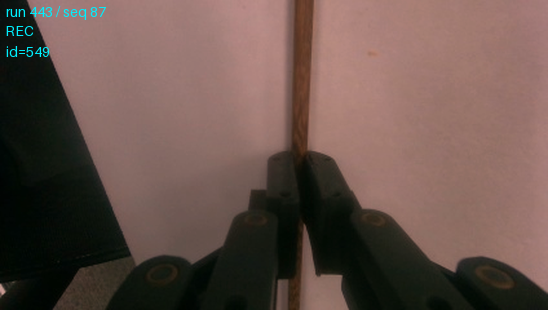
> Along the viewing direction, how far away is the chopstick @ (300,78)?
approximately 10 cm
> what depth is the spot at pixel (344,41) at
approximately 10 cm
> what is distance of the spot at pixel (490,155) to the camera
approximately 12 cm
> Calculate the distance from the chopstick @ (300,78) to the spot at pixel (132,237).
approximately 10 cm
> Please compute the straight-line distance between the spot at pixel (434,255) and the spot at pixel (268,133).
approximately 9 cm
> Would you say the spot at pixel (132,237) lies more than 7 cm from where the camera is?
yes
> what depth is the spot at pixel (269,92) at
approximately 11 cm
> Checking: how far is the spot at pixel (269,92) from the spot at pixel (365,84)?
approximately 4 cm
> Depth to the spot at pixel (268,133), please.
approximately 11 cm
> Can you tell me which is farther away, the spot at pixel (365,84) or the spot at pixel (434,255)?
the spot at pixel (434,255)
